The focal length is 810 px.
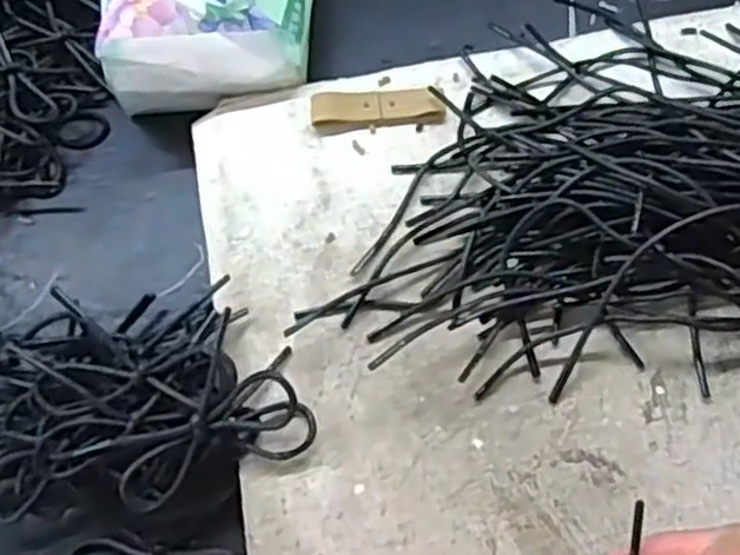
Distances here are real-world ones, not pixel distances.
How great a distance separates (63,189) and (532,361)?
23.9 centimetres

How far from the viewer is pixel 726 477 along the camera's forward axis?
1.000 feet

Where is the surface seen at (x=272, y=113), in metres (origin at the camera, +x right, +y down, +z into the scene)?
(-0.044, -0.078, 0.374)

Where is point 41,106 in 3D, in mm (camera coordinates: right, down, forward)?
(-158, -85, 399)

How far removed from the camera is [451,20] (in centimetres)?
42.2

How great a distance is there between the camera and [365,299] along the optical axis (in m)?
0.340

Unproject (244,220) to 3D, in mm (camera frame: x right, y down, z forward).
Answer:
(-53, -26, 357)

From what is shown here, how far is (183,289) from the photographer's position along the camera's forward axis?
378 millimetres

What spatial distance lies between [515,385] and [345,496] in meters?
0.075

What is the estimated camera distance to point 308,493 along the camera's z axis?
31.6 cm

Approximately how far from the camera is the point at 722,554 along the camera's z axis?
8.80 inches

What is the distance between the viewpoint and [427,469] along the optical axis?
31.5 cm

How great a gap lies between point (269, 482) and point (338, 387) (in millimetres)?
42

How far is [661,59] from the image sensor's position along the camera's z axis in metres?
0.366

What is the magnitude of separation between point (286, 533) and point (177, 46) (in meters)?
0.204

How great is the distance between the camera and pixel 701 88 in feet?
1.176

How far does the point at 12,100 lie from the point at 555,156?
25.8 cm
